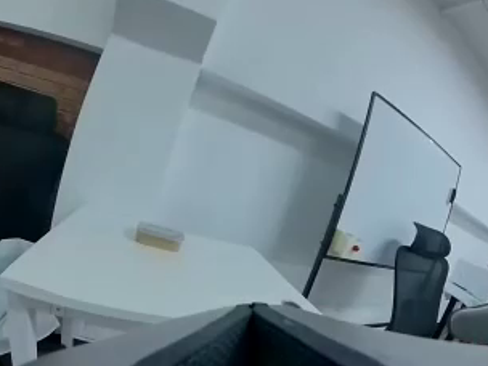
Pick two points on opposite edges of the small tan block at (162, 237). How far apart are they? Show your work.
Actual size ≈ 15.7 cm
Edges: (133, 230), (180, 242)
Size in pixels = √((180 - 133)² + (242 - 230)²) = 49 px
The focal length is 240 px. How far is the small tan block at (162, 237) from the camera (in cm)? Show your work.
Distance = focal length · actual size / size in pixels = 240 · 15.7 / 49 = 76.9 cm
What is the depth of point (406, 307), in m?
1.068
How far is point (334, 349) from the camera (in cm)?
6.2
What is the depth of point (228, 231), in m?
1.290
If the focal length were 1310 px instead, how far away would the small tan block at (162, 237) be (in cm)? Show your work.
Distance = focal length · actual size / size in pixels = 1310 · 15.7 / 49 = 419.7 cm
